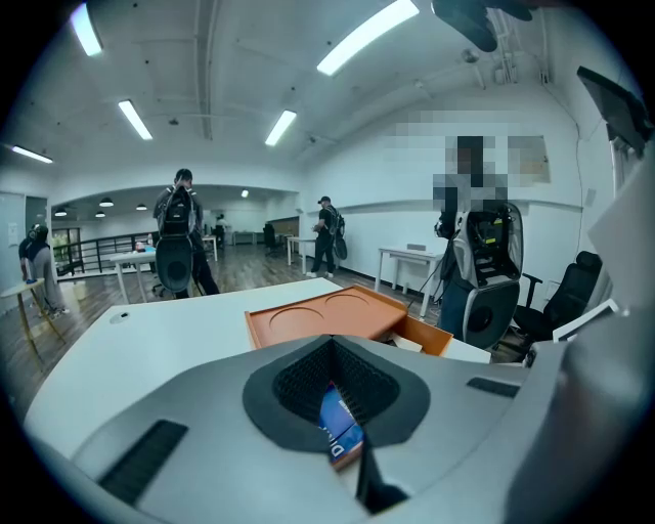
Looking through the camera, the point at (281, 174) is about 4.15 meters away.
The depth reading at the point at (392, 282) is 2.57 meters.
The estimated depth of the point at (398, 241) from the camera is 2.44 meters.
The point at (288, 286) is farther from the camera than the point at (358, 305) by 0.29 meters.
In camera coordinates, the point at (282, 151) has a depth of 3.76 meters.
